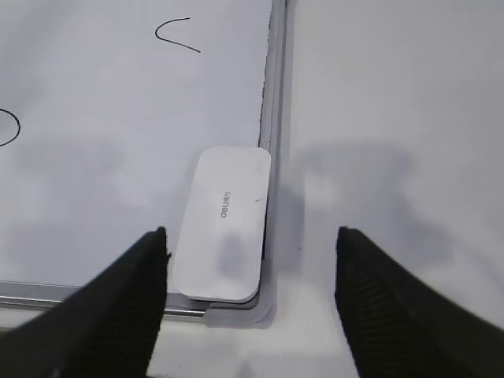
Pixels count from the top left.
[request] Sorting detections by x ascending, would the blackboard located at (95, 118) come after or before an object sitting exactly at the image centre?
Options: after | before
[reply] before
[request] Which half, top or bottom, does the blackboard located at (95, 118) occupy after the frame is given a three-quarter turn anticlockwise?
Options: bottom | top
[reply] top
